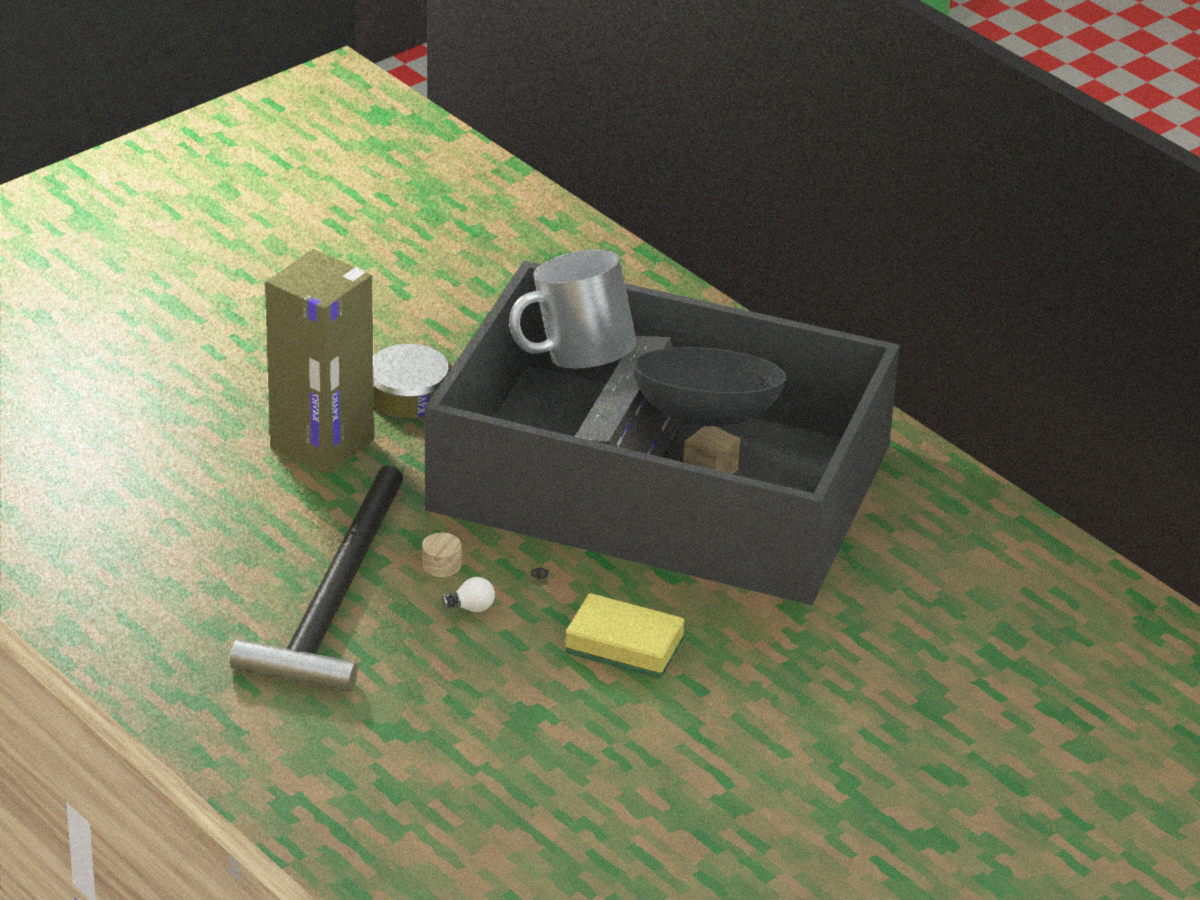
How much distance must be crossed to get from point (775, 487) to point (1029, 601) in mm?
269

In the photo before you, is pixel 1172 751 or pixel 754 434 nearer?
pixel 1172 751

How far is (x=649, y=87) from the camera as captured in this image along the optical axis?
385.9 centimetres

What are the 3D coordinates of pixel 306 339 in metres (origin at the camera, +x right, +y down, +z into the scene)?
(-0.272, -0.103, 3.330)

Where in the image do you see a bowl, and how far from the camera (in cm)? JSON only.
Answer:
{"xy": [708, 384], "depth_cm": 341.1}

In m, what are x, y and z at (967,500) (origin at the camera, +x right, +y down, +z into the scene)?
(0.349, 0.048, 3.409)

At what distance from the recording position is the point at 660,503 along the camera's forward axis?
128.72 inches

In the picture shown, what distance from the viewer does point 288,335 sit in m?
3.343

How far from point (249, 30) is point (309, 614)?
94.9 cm

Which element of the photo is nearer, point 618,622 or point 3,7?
point 618,622

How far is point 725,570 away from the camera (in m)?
3.289

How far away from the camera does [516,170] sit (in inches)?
151.41

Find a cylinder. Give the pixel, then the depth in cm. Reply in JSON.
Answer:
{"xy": [441, 554], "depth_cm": 328.3}

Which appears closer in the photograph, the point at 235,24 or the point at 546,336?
the point at 546,336

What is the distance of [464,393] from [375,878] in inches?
22.59

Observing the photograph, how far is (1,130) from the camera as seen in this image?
375.7 centimetres

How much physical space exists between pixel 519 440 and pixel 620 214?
29.84 inches

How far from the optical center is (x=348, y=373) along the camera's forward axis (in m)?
3.371

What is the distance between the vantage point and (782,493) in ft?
10.547
